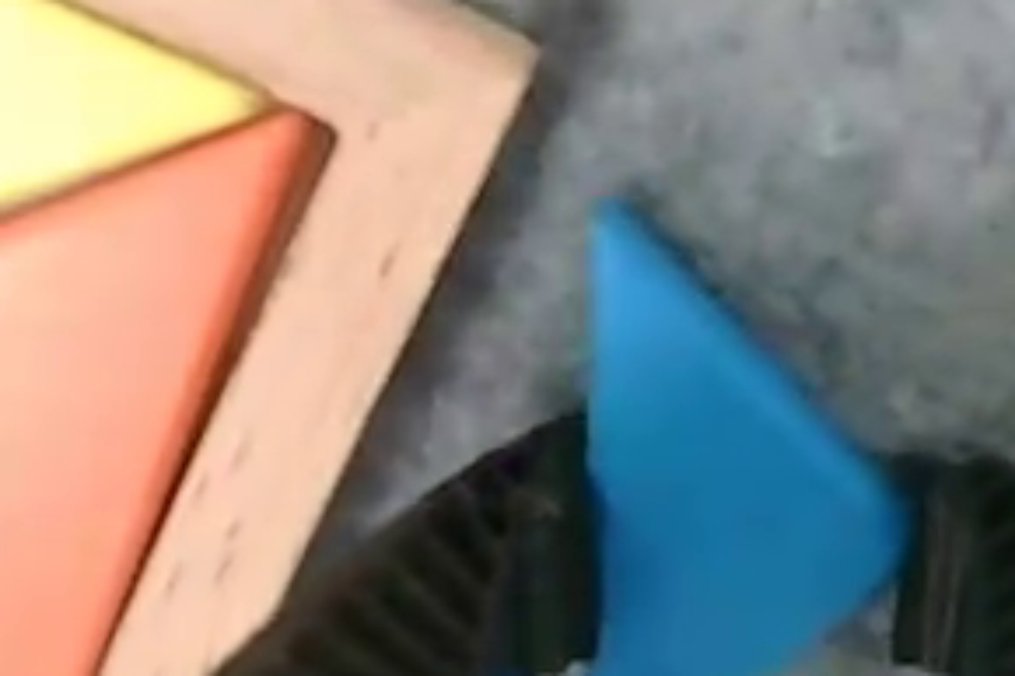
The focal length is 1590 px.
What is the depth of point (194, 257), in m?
0.105
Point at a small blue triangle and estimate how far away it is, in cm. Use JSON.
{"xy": [701, 506], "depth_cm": 11.5}
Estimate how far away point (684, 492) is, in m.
0.115
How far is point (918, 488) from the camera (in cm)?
12.2
